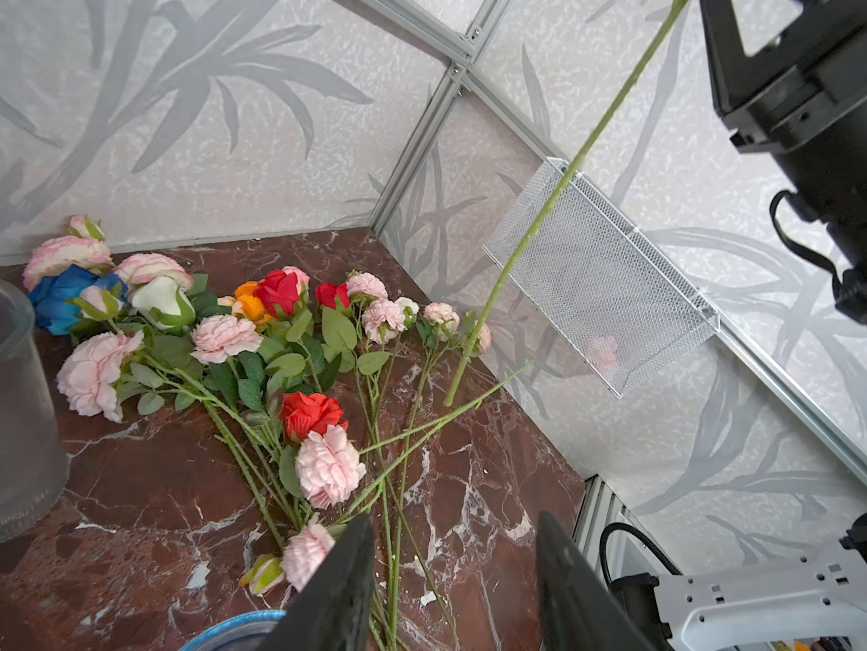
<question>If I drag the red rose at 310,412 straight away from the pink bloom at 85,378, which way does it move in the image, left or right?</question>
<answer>right</answer>
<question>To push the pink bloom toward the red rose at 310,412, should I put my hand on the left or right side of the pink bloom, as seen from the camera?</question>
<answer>left</answer>
